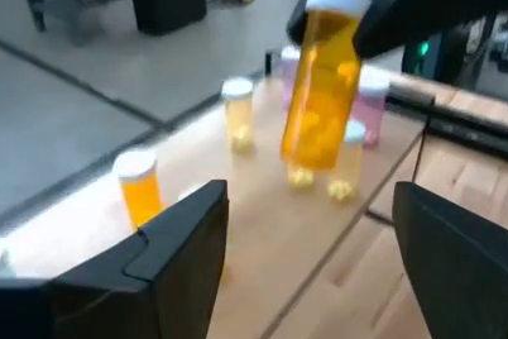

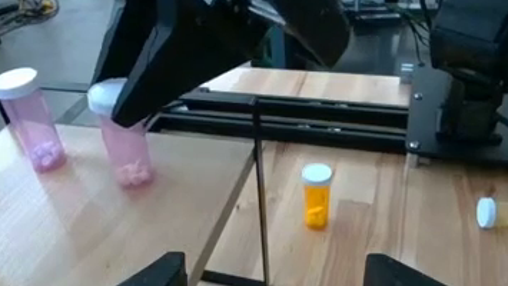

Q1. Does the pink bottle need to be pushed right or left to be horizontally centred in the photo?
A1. Right.

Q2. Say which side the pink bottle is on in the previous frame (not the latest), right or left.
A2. Right.

